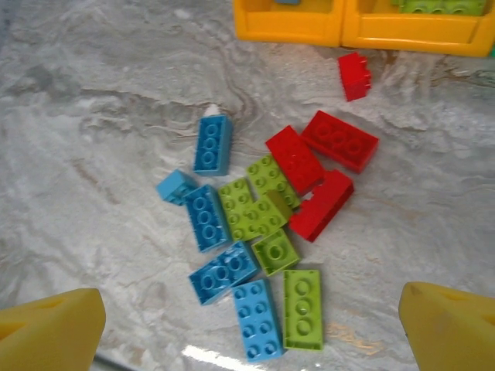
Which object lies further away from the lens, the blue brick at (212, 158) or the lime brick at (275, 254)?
The blue brick, I'd say.
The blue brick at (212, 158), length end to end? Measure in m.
Roughly 0.067 meters at its longest.
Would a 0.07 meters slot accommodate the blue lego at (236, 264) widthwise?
yes
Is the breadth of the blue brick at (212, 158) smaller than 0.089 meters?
yes
